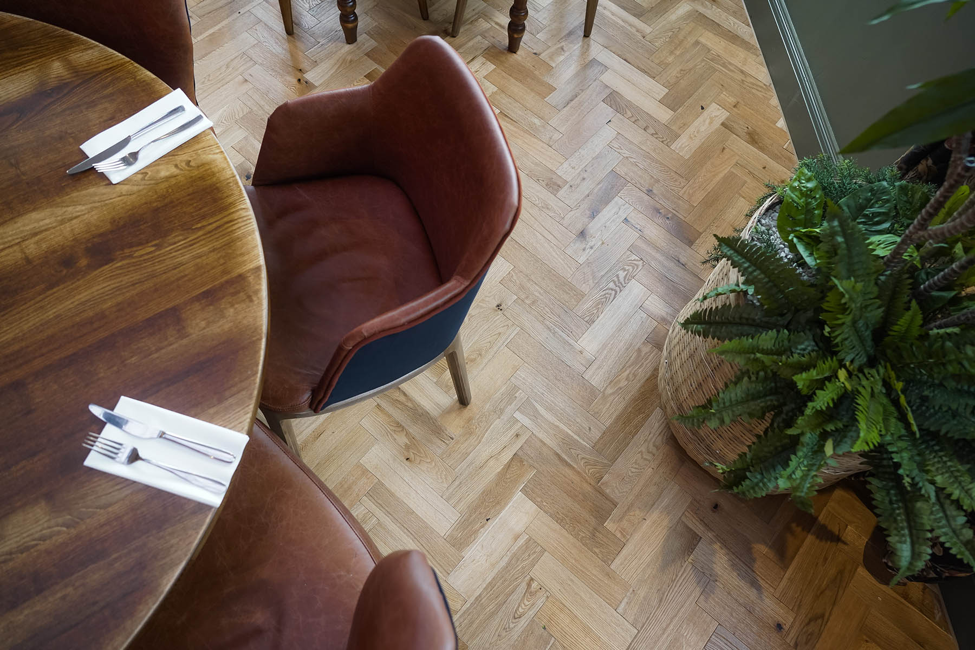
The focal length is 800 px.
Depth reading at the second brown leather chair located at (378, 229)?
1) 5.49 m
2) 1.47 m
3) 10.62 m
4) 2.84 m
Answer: 2) 1.47 m
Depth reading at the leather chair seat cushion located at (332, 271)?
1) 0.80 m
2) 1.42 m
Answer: 2) 1.42 m
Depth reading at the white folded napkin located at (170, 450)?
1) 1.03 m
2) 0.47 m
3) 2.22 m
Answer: 1) 1.03 m
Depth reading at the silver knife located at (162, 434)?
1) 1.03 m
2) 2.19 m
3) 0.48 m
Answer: 1) 1.03 m
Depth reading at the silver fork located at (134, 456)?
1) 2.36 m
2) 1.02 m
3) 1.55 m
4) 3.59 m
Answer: 2) 1.02 m
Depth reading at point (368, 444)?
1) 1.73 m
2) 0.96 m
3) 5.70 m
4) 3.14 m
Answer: 1) 1.73 m
